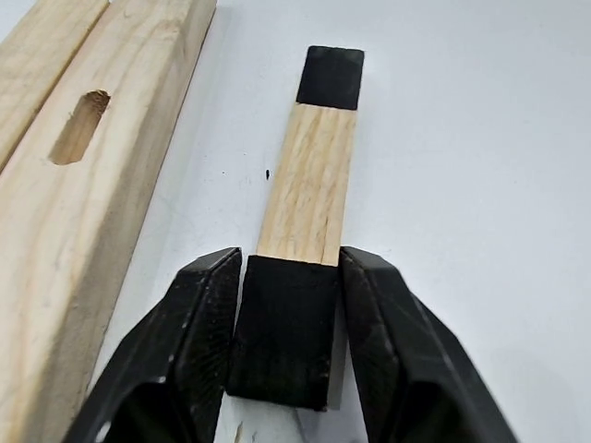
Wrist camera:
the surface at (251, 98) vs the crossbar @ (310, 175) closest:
crossbar @ (310, 175)
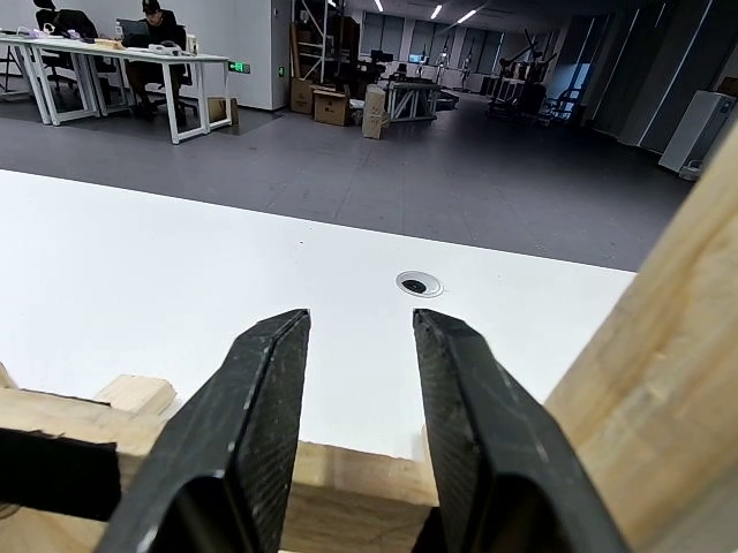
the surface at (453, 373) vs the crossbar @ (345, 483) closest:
surface at (453, 373)
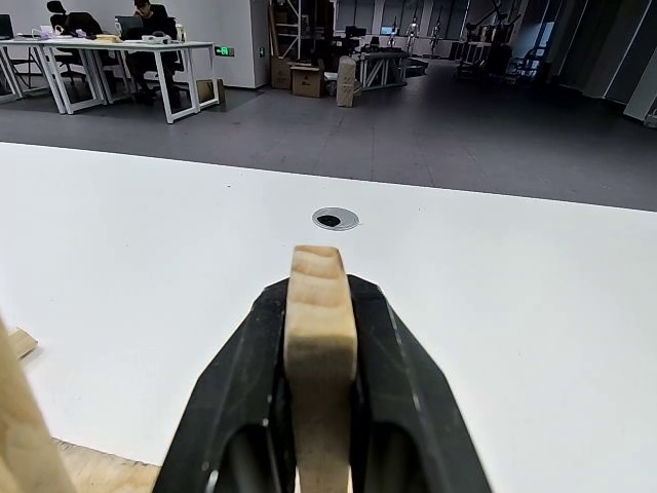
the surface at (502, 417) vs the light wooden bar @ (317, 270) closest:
light wooden bar @ (317, 270)
